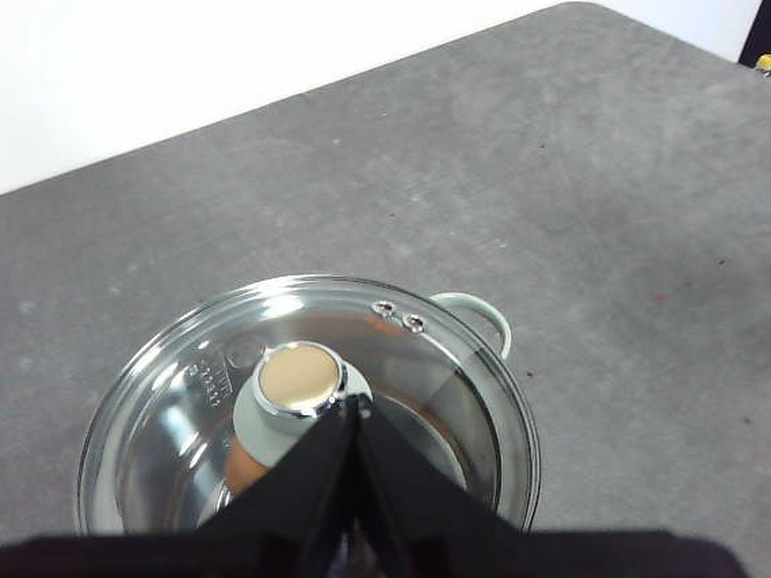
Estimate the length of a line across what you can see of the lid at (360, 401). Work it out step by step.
True size ~ 23.9 cm
Edge pixels: (102, 405), (522, 399)
Size in the image = sqrt((522 - 102)**2 + (405 - 399)**2) = 420 px
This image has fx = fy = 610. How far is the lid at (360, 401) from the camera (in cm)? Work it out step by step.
Depth = focal length * true size / size in the image = 610 * 23.9 / 420 = 34.7 cm
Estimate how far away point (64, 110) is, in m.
0.69
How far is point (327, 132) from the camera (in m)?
0.78
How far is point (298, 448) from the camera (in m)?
0.10
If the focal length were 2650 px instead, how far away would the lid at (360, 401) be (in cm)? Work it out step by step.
Depth = focal length * true size / size in the image = 2650 * 23.9 / 420 = 150.8 cm
